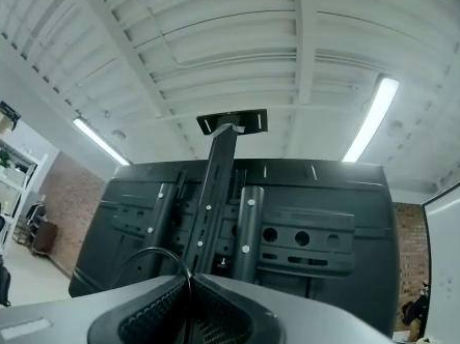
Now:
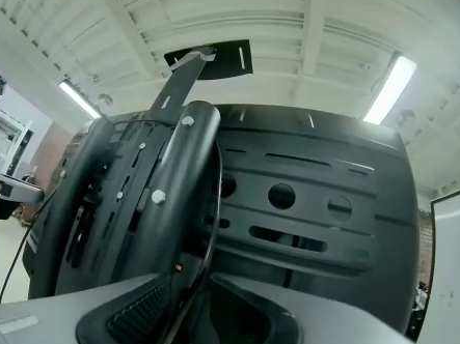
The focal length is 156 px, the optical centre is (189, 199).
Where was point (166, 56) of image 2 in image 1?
[198, 118]
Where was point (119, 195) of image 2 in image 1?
[199, 243]
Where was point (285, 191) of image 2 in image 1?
[302, 234]
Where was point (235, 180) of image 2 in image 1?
[275, 231]
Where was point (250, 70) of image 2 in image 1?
[265, 129]
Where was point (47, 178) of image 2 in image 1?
[56, 207]
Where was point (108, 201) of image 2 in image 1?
[189, 247]
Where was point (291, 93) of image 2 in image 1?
[289, 119]
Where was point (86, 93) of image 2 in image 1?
[100, 129]
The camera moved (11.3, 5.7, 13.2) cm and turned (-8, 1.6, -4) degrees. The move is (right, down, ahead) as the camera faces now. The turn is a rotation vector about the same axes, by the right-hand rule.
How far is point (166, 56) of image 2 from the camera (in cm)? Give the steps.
Match in image 1: (198, 118)
Lens distortion: too large to triangulate
Estimated depth: about 37.7 cm
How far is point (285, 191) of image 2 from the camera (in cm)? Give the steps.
Match in image 1: (302, 234)
Lens distortion: too large to triangulate
Estimated depth: about 15.7 cm
